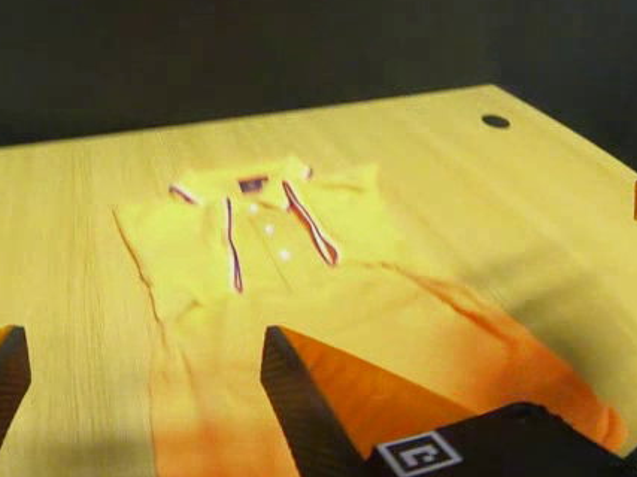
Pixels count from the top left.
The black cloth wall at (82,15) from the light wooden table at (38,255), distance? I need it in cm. 40.5 centimeters
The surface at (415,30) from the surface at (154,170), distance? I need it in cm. 55.0 centimeters
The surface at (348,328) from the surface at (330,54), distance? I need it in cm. 56.0 centimeters
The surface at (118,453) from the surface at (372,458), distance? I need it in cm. 29.6 centimeters
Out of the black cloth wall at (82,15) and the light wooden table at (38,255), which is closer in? the light wooden table
